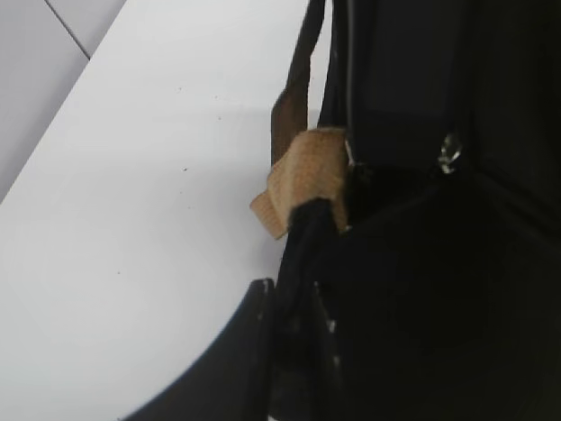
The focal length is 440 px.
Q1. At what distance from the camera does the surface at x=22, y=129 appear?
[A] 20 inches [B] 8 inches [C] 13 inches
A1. [A] 20 inches

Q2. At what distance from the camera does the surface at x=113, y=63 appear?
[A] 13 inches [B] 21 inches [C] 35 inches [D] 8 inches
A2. [B] 21 inches

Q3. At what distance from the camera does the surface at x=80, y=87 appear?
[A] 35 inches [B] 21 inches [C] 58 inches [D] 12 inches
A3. [B] 21 inches

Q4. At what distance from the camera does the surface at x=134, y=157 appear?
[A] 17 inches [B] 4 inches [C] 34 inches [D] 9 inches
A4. [A] 17 inches

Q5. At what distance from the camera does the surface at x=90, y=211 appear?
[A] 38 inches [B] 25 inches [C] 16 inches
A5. [C] 16 inches

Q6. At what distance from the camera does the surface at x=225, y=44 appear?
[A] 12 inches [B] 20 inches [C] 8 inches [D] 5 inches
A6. [B] 20 inches

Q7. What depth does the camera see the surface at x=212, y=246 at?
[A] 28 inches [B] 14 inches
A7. [B] 14 inches

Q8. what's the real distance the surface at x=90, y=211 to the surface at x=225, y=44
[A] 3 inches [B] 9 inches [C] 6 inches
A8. [B] 9 inches

